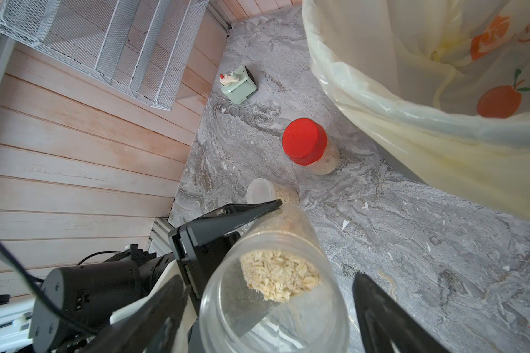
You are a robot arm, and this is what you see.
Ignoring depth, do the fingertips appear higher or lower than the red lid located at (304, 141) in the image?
lower

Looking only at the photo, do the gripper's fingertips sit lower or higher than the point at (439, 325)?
higher

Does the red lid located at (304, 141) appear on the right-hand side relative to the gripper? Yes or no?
yes

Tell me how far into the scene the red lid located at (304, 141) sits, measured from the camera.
roughly 311 mm

